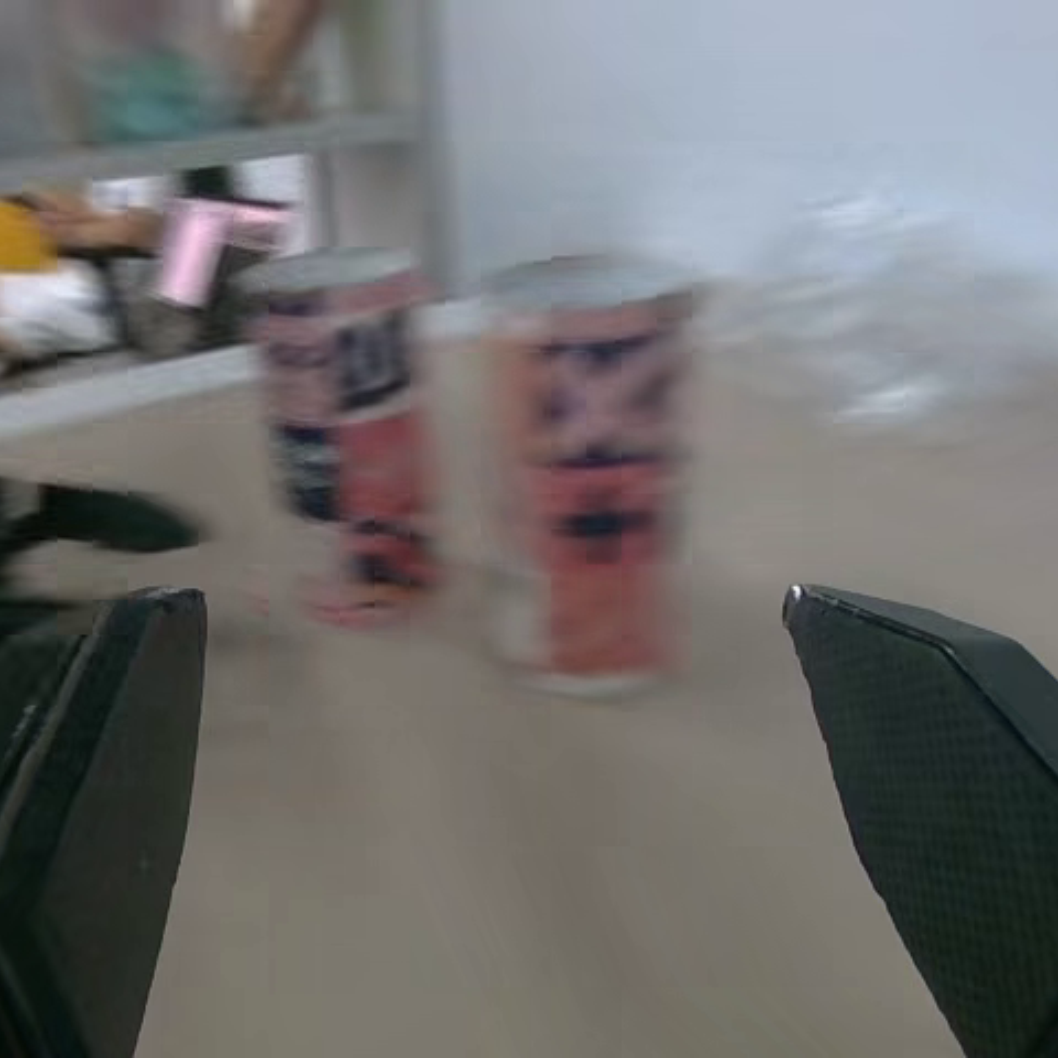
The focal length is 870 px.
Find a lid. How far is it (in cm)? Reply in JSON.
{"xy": [318, 263], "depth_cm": 33.8}
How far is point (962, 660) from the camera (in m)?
0.07
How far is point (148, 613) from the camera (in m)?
0.08
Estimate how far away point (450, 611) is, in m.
0.37
